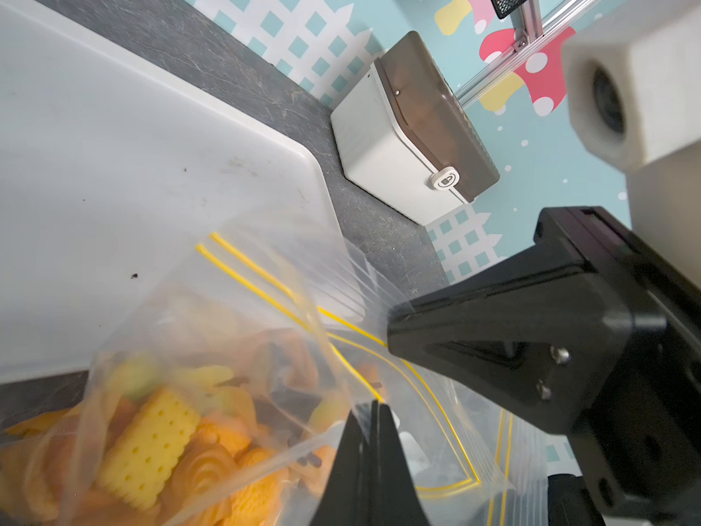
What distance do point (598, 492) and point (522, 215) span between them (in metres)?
0.68

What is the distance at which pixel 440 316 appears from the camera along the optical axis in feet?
0.39

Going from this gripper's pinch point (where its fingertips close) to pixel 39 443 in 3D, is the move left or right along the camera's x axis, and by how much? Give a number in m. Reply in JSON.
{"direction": "left", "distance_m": 0.138}

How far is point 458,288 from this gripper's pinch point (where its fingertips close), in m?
0.06

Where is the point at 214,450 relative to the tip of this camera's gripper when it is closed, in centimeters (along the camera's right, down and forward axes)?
(-7.2, 3.8, 5.4)

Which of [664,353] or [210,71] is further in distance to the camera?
[210,71]

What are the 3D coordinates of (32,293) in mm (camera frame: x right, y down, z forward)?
(-175, 15, 173)

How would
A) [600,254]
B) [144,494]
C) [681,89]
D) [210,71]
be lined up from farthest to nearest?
[210,71], [144,494], [600,254], [681,89]

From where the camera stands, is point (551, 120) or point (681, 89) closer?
point (681, 89)

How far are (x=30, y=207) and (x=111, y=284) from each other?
6.0 centimetres

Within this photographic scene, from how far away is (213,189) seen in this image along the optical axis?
0.30 metres

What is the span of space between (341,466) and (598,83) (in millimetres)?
114

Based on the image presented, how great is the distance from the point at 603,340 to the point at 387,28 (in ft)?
2.21

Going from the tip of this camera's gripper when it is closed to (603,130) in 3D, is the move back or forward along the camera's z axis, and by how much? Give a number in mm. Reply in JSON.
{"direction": "back", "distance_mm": 18}

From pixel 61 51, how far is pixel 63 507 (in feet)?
0.98

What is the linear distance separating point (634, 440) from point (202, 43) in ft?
1.75

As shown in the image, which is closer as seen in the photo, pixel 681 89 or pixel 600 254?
pixel 681 89

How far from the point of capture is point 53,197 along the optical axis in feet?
0.65

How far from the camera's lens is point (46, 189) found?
0.20m

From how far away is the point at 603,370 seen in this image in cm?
9.5

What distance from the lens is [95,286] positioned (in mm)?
194

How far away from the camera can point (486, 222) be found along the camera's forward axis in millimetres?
729

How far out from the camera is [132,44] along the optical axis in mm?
306

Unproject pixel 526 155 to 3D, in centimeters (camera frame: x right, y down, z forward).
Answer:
(42.7, -24.3, 68.2)

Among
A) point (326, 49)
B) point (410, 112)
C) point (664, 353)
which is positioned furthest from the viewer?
point (326, 49)

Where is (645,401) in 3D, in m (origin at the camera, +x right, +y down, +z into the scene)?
(0.092, 0.040, 0.087)

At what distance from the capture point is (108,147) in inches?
9.40
